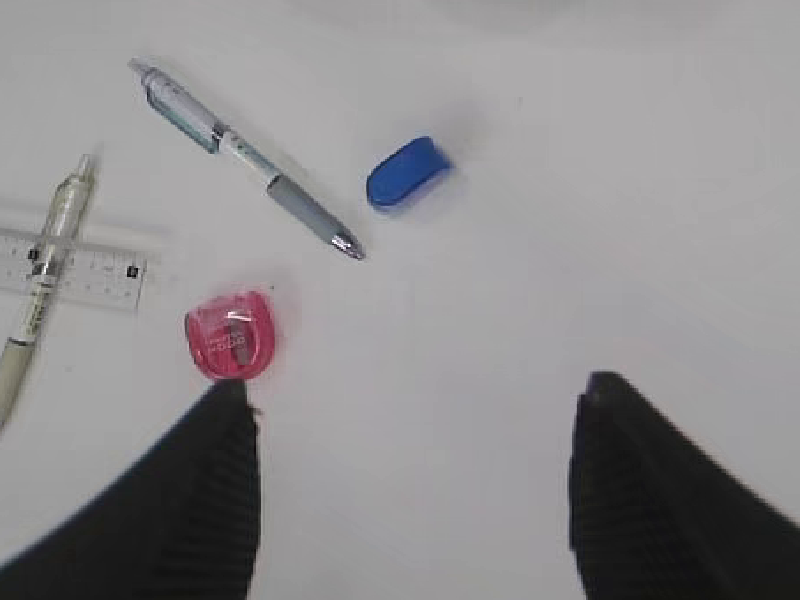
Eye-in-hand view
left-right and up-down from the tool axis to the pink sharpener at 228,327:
0.08 m to the left; 0.14 m down
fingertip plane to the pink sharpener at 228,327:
0.25 m
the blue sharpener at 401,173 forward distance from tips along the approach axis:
0.25 m
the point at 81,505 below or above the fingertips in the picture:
below
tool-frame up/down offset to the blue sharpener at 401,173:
0.06 m down
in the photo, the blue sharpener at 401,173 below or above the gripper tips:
above
